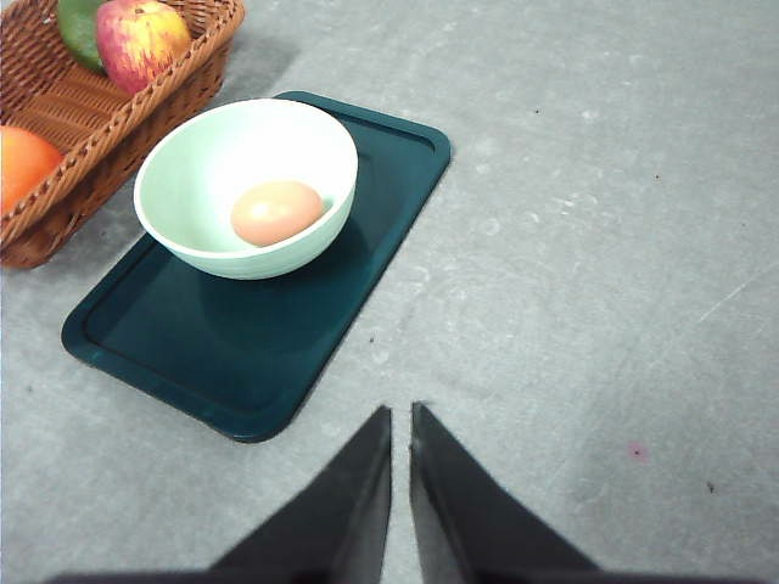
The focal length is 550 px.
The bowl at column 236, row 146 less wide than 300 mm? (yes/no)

Yes.

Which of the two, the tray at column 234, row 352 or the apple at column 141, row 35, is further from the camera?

The apple.

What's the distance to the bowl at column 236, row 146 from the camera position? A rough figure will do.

37 cm.

